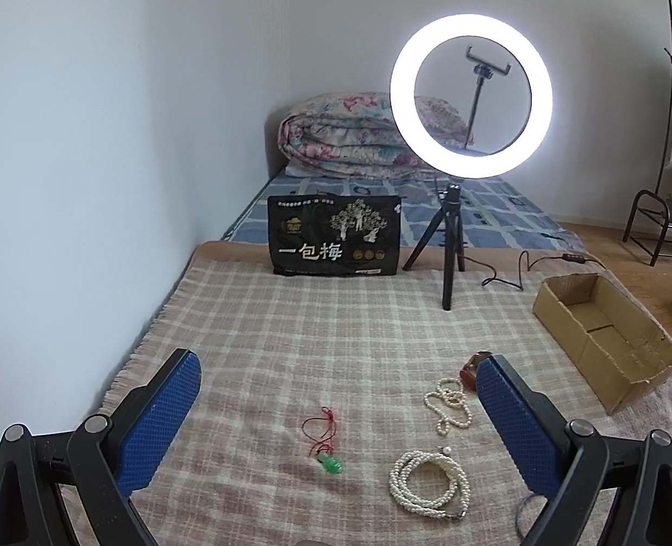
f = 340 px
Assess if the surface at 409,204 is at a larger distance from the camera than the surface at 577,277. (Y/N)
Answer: Y
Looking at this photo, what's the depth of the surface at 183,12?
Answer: 429 mm or so.
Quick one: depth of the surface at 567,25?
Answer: It's 1116 mm away.
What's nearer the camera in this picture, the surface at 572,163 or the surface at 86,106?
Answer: The surface at 86,106 is closer to the camera.
